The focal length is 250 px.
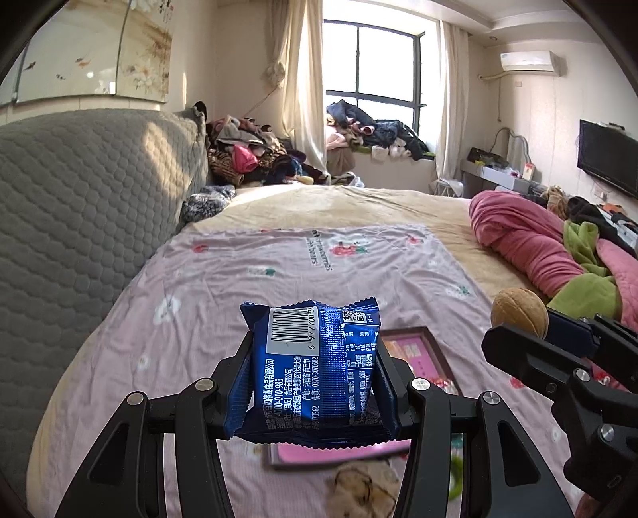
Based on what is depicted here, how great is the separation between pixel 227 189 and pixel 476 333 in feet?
4.435

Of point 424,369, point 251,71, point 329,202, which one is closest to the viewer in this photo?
point 424,369

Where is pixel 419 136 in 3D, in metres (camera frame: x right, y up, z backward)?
(1.482, 1.947, -2.893)

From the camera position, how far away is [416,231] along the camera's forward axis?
0.899m

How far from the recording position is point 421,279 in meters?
0.621

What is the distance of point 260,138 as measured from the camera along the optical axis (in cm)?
169.5

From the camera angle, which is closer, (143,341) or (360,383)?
(360,383)

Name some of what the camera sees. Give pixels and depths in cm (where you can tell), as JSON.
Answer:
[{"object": "grey quilted headboard", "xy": [79, 207]}, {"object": "pink floral sheet", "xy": [298, 271], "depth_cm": 64.5}, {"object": "walnut", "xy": [518, 313], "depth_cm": 7.6}, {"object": "blue foil snack packet", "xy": [314, 367], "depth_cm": 9.2}]

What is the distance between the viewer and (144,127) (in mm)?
722

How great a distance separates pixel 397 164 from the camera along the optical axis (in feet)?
8.455

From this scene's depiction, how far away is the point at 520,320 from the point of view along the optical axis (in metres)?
0.075

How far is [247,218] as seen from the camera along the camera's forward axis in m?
1.023

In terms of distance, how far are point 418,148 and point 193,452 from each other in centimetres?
313.0

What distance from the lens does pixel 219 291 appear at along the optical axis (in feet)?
1.849

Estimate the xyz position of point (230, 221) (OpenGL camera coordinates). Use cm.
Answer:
(-36.3, 22.2, -99.6)

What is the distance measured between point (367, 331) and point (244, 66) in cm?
287.0

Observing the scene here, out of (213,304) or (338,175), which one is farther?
(338,175)

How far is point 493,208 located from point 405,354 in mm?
728
